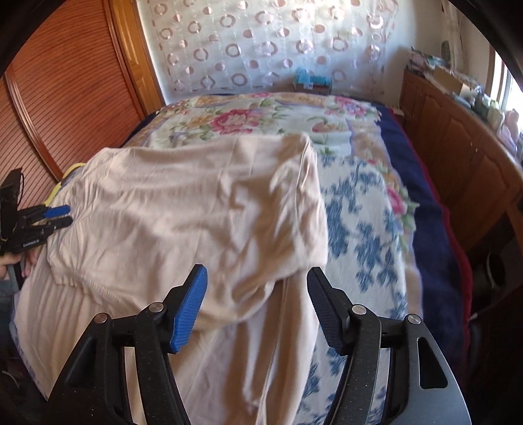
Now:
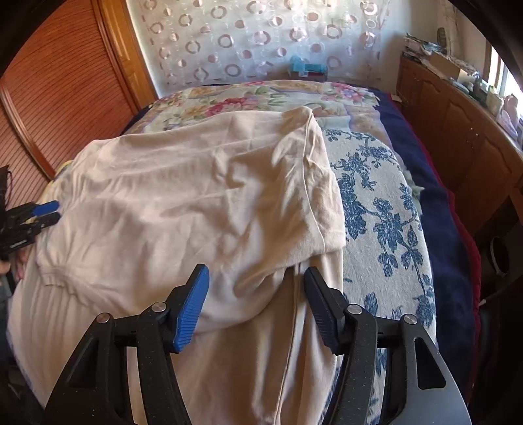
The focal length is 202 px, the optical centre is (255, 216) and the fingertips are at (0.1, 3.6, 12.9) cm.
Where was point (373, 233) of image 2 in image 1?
[353, 254]
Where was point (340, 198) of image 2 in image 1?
[325, 222]
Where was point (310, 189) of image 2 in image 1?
[300, 214]
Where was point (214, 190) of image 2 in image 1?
[218, 210]
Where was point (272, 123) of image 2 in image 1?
[272, 149]
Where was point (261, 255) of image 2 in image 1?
[256, 269]
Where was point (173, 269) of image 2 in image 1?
[181, 278]
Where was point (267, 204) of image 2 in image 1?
[264, 225]
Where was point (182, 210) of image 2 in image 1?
[190, 226]
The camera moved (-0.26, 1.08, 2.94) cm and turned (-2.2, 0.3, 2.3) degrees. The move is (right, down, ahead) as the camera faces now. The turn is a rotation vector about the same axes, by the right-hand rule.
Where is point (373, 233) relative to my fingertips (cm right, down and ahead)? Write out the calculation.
Same point in image 1: (353, 254)
Lens distortion: too large to triangulate
Depth by eye ~ 13.8 cm
Right of the camera ~ 9.2 cm
Down from the camera ~ 1.3 cm
Offset = (right, down, depth) - fingertips = (9.2, 1.3, 13.8) - (0.1, 3.6, 12.9) = (9.1, -2.3, 0.9) cm
Between the fingers? no
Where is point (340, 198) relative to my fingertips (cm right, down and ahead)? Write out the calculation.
Same point in image 1: (325, 222)
Lens distortion: too large to triangulate
Depth by eye ~ 14.0 cm
Right of the camera ~ 6.2 cm
Down from the camera ~ -1.4 cm
Offset = (right, down, depth) - fingertips = (6.2, -1.4, 14.0) - (0.1, 3.6, 12.9) = (6.1, -5.0, 1.1) cm
Between the fingers? no
